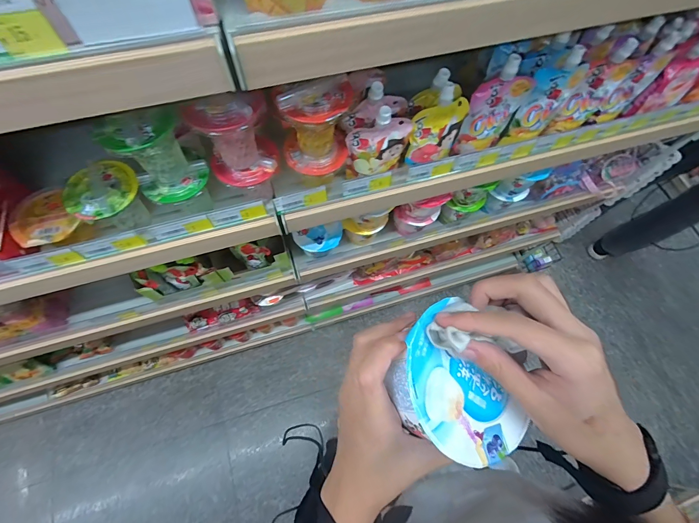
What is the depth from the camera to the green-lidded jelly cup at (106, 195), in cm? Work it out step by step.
Edges: (64, 207), (146, 207)
Physical size across the view ≈ 11.2 cm
Apparent size = 146 - 64 = 82 px
Focal length ≈ 330 px
Distance = focal length · physical size / apparent size = 330 · 11.2 / 82 = 45.1 cm
